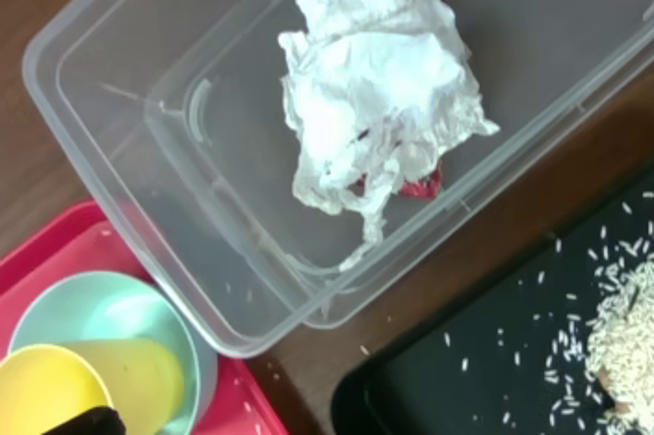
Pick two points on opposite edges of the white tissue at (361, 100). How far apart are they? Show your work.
Physical span ≈ 9.8 cm
Edge pixels: (293, 127), (464, 62)
Span in pixels = sqrt((464 - 293)^2 + (127 - 62)^2) = 183 px
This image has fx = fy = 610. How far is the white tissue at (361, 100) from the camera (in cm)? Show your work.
Distance from the camera = focal length * physical span / span in pixels = 610 * 9.8 / 183 = 32.7 cm
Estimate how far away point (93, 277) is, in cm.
33.5
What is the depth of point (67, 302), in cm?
34.7
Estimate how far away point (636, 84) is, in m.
0.34
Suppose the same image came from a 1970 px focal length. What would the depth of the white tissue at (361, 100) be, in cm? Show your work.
Distance from the camera = focal length * physical span / span in pixels = 1970 * 9.8 / 183 = 105.5 cm
